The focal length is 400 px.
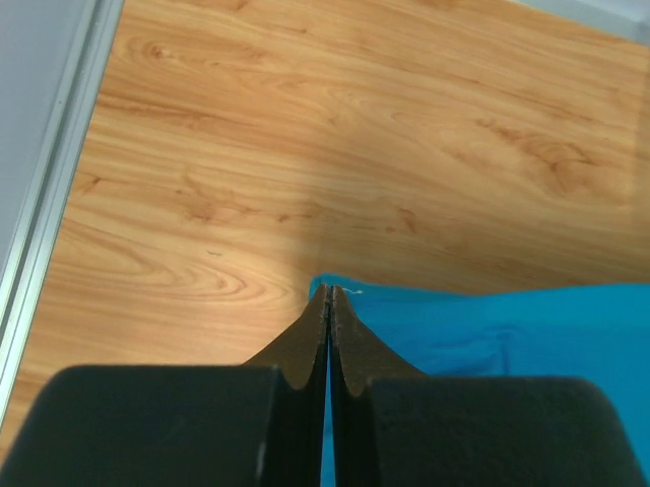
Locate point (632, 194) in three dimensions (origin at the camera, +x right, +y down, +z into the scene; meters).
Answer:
(0.302, -0.052, 0.394)

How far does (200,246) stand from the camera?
0.337 m

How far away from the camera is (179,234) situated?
335mm

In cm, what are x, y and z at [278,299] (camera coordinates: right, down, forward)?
(-4.6, 4.6, 34.3)

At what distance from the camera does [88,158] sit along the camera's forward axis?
0.328 m

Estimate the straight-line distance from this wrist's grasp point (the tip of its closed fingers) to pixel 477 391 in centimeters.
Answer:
11.8

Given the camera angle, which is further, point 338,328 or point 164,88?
point 164,88

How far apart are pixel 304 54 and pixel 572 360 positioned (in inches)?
14.51

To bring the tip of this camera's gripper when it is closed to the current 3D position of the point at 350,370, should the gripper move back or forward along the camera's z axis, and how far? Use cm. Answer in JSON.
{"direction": "back", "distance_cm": 7.4}

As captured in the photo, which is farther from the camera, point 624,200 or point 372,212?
point 624,200

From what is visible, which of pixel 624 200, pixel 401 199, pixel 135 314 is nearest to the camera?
pixel 135 314

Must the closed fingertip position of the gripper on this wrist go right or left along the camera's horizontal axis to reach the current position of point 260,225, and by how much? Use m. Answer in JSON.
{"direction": "left", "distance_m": 0.061}

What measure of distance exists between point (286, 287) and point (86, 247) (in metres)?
0.169

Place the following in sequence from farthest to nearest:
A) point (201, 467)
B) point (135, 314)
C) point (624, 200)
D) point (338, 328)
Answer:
point (624, 200)
point (135, 314)
point (338, 328)
point (201, 467)

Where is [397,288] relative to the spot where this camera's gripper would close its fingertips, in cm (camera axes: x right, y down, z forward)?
(6.0, 1.8, 20.7)

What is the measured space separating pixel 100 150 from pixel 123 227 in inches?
2.68

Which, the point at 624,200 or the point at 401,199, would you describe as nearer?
the point at 401,199

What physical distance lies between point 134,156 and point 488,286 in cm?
33.4

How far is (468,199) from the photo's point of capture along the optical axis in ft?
1.217

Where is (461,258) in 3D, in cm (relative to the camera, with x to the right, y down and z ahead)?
(12.0, 1.1, 36.7)

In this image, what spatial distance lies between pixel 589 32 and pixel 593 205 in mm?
177

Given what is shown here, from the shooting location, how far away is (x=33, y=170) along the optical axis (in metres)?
0.338

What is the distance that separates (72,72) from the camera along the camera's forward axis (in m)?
0.346

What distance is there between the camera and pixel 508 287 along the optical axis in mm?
371

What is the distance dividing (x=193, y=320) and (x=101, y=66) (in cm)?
23.3

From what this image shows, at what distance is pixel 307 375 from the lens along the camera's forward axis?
0.073m

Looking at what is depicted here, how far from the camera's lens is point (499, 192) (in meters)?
0.376
